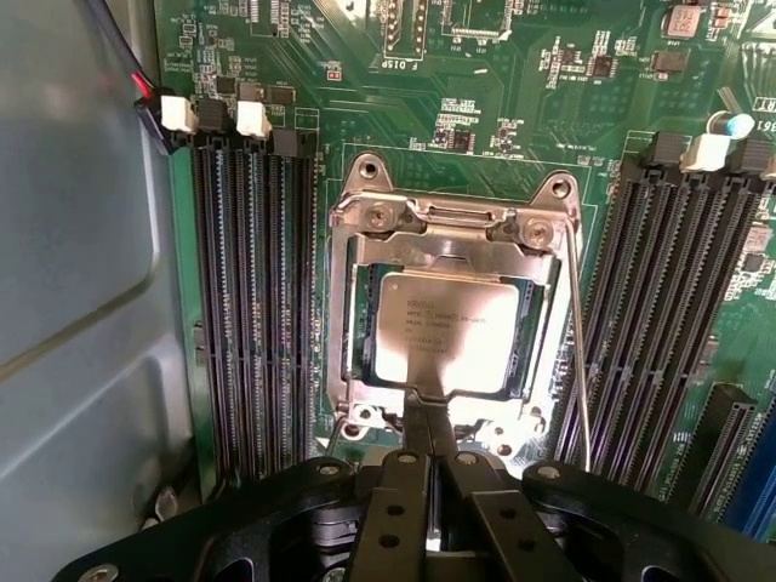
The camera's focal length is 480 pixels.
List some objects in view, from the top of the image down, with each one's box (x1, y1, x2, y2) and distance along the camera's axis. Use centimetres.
- green motherboard: [155, 0, 776, 500]; 13.1 cm
- black cable: [82, 0, 155, 90]; 12.3 cm
- black expansion slot: [187, 130, 316, 480]; 14.6 cm
- black expansion slot: [555, 132, 768, 491]; 14.0 cm
- black RAM slot: [216, 144, 249, 477]; 14.4 cm
- black RAM slot: [236, 146, 273, 479]; 14.5 cm
- black RAM slot: [190, 148, 229, 478]; 14.1 cm
- black RAM slot: [251, 153, 279, 474]; 14.6 cm
- black RAM slot: [267, 156, 290, 472]; 15.9 cm
- black RAM slot: [287, 159, 316, 462]; 14.3 cm
- black RAM slot: [634, 178, 760, 491]; 13.1 cm
- metal CPU socket: [375, 273, 520, 395]; 15.1 cm
- black expansion slot: [668, 384, 755, 517]; 15.1 cm

